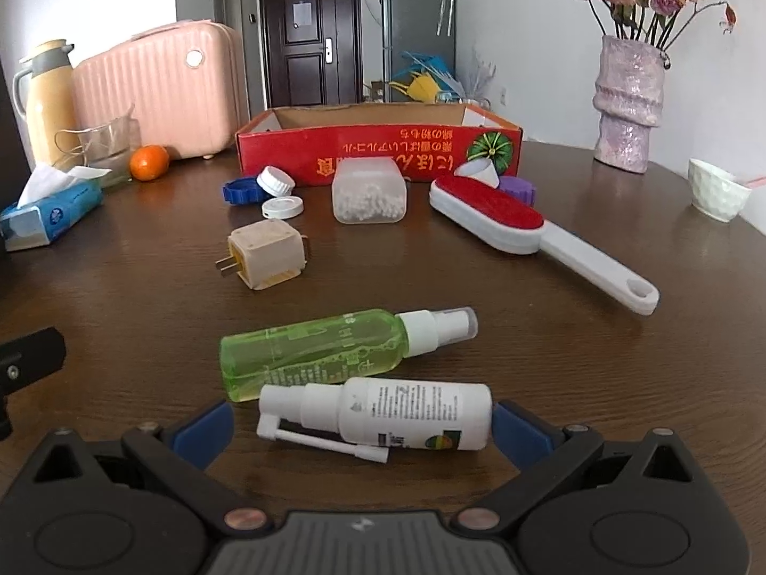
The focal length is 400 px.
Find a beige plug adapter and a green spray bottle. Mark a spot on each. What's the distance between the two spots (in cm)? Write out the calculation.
Beige plug adapter: pixel (269, 252), depth ≈ 25.8 cm
Green spray bottle: pixel (358, 343), depth ≈ 18.2 cm
Gap in the image plane ≈ 8.1 cm
Depth gap = 25.8 - 18.2 = 7.6 cm
Total distance = √(gap in the image plane² + depth gap²) = √(8.1² + 7.6²) = 11.1 cm
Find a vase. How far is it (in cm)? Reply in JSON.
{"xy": [630, 81], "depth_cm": 46.6}
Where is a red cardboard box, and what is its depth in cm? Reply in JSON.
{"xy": [429, 139], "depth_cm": 40.8}
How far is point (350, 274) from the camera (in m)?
0.281
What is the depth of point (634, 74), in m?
0.455
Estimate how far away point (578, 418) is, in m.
0.170
